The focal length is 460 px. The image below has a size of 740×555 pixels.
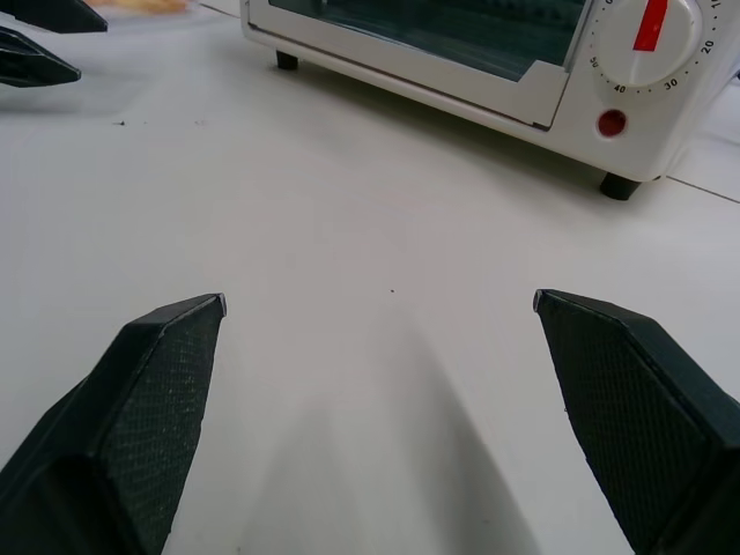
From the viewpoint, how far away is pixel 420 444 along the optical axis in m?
0.127

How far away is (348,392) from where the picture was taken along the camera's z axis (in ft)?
0.453

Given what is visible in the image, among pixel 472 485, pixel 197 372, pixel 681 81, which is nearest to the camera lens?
pixel 197 372

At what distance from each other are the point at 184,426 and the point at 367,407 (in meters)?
0.066

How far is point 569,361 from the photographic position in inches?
3.50

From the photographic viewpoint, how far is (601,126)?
0.231m

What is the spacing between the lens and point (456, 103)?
269 millimetres

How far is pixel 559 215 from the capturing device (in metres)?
0.245

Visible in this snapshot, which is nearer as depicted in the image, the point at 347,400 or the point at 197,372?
the point at 197,372

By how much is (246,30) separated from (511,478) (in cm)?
35.5

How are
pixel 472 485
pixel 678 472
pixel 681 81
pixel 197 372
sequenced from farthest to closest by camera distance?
pixel 681 81
pixel 472 485
pixel 197 372
pixel 678 472

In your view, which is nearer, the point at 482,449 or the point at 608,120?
the point at 482,449

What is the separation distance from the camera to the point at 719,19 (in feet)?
0.641

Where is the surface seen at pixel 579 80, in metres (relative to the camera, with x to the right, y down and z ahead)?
(0.111, -0.101, 0.231)

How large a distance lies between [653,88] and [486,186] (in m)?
0.090

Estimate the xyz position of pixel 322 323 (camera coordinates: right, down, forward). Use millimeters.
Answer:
(-15, 16, 160)

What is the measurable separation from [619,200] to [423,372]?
0.613 feet

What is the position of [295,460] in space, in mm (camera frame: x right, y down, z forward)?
(-18, 49, 120)

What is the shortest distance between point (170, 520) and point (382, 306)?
4.25 inches

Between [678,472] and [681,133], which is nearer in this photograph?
[678,472]

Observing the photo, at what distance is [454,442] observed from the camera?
0.128 meters

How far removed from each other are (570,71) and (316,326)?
0.628ft

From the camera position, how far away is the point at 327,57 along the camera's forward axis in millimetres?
312
